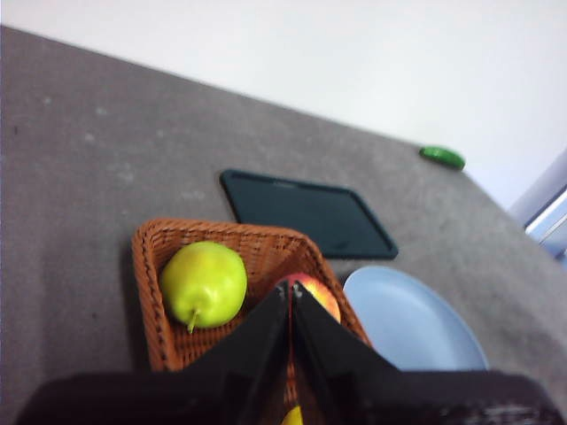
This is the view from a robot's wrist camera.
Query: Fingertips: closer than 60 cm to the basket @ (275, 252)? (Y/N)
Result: Y
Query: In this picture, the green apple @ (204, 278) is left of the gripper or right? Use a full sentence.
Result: In this image, the green apple @ (204, 278) sits on the gripper's left.
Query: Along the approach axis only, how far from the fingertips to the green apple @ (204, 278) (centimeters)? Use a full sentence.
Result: Along where the gripper points, the separation between its tips and the green apple @ (204, 278) is 16 cm.
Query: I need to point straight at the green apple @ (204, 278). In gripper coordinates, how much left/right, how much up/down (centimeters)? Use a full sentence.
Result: In gripper coordinates, pointing the fingers straight at the green apple @ (204, 278) calls for a shift of 7 cm to the left and 8 cm down.
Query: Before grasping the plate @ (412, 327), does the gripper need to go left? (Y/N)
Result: N
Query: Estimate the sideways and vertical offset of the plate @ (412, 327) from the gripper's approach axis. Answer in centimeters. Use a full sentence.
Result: To line the gripper up with the plate @ (412, 327) in its own frame, it should move 16 cm to the right and 25 cm down.
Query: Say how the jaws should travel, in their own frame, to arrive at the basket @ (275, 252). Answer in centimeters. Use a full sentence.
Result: The TCP reaches the basket @ (275, 252) after a tool-frame translation of 2 cm to the left, 12 cm down and 28 cm forward.
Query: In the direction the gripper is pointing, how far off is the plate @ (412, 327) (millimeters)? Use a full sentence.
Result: In the gripper's forward direction, the gap from the tips to the plate @ (412, 327) measures 321 mm.
